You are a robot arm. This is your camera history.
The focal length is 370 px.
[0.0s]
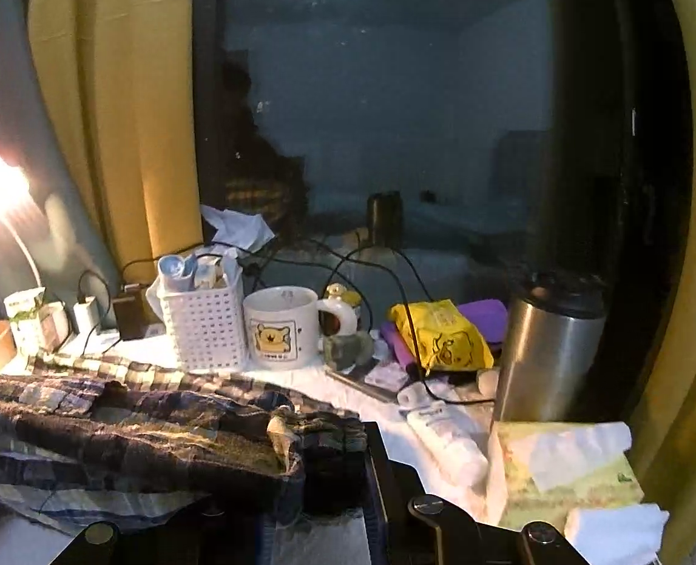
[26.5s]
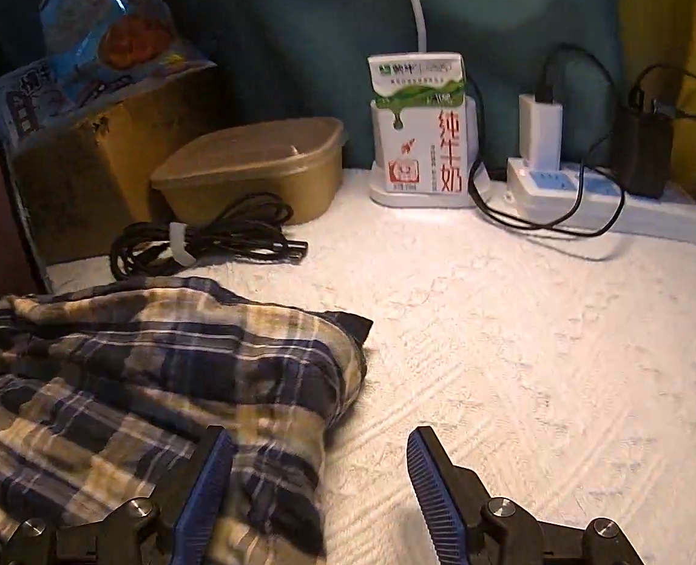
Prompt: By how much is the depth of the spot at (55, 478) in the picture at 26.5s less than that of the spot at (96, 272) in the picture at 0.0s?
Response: 14 inches.

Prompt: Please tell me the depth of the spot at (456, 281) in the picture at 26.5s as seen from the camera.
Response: 8 inches.

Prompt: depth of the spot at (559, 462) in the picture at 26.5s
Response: 5 inches.

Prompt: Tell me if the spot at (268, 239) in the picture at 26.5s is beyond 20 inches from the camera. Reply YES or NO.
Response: NO.

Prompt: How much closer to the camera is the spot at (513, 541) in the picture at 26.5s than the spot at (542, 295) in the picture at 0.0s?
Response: 8 inches.

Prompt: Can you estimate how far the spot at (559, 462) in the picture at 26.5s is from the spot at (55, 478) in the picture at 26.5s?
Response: 8 inches.

